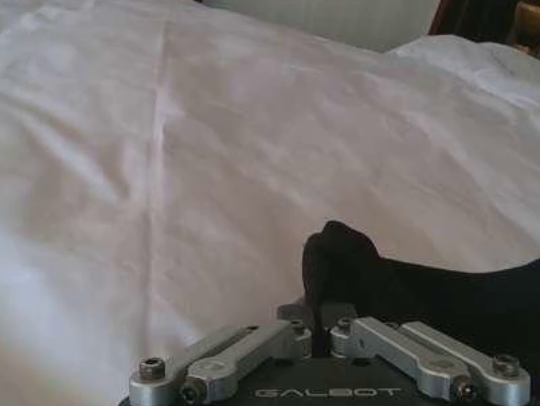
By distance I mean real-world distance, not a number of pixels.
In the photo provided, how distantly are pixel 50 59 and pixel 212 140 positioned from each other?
0.260 m

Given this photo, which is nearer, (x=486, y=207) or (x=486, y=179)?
(x=486, y=207)

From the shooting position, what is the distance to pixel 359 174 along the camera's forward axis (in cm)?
55.2

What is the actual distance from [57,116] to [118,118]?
0.181 feet

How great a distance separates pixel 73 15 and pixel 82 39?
5.87 inches

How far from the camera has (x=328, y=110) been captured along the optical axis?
2.396 ft

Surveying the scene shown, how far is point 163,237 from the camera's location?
344 millimetres

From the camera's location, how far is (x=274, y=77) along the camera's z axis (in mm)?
802

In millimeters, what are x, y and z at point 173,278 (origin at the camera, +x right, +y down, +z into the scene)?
(-56, 44, 312)

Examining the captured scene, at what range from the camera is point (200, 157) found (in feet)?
1.552

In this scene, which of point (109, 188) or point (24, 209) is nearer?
point (24, 209)

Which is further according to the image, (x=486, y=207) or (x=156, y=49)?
(x=156, y=49)

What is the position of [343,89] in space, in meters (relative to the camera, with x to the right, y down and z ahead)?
(0.119, -0.185, 0.856)

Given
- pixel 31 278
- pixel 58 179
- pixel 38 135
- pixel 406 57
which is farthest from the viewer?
pixel 406 57

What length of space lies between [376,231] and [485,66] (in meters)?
1.034

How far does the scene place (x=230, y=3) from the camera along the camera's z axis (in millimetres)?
3169

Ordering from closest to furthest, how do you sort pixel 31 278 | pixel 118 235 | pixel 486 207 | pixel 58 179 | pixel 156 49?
pixel 31 278 → pixel 118 235 → pixel 58 179 → pixel 486 207 → pixel 156 49

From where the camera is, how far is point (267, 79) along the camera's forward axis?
2.551ft

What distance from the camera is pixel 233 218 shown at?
39.0 cm

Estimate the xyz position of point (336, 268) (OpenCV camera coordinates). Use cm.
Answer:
(3.2, 3.1, 25.3)

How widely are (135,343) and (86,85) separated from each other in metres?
0.388

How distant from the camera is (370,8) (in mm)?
3341

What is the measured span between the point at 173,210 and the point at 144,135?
0.458 feet
